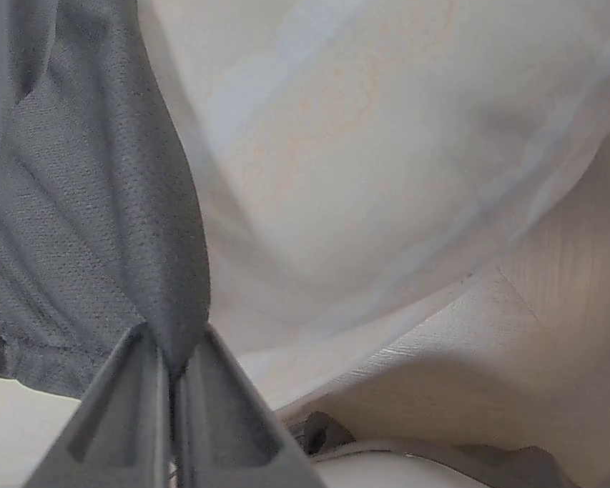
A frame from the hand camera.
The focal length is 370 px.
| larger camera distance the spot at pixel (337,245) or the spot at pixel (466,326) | the spot at pixel (466,326) |
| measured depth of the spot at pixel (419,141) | 3.6 inches |
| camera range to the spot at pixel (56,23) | 4.3 inches |
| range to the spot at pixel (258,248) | 4.0 inches |
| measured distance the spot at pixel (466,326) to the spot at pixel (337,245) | 17.3 inches |
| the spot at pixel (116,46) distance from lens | 3.8 inches |
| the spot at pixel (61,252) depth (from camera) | 4.3 inches |
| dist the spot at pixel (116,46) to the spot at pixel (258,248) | 3.1 inches |
